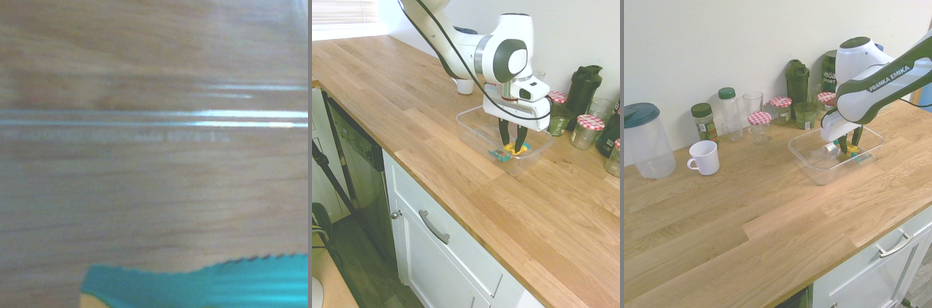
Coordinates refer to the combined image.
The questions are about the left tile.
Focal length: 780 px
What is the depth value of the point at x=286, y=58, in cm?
Approx. 18.6 cm
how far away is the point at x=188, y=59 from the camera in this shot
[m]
Approx. 0.178 m
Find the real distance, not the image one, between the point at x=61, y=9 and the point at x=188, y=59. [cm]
Approx. 3.1 cm
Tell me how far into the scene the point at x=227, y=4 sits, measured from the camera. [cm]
Approx. 18.3 cm
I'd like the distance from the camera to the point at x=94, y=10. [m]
Approx. 0.173 m
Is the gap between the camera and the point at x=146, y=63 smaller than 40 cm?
Yes
